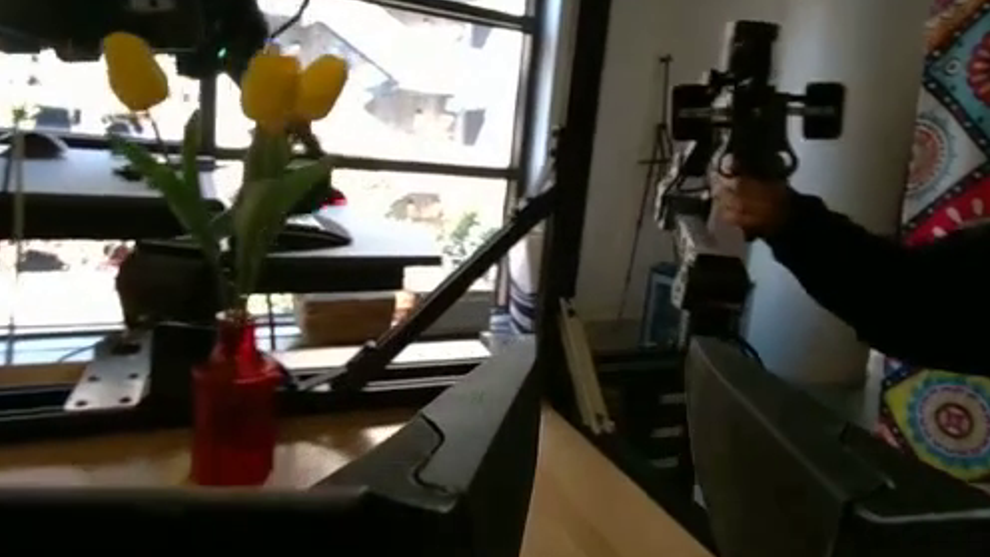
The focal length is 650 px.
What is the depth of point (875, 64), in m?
2.827
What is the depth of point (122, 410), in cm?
53.6
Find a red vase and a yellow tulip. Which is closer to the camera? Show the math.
Red vase: pixel (238, 378), depth ≈ 48.4 cm
Yellow tulip: pixel (136, 76), depth ≈ 41.1 cm
Compare the depths: 41.1 < 48.4
Closer: yellow tulip
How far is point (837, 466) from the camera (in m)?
0.062
